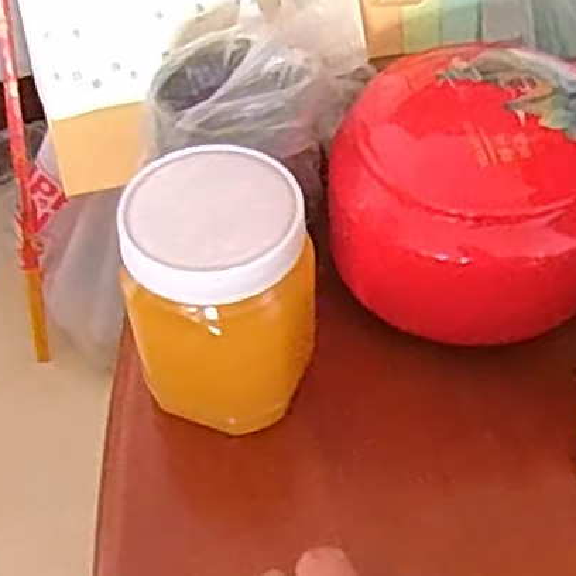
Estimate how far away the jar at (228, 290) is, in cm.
39.3
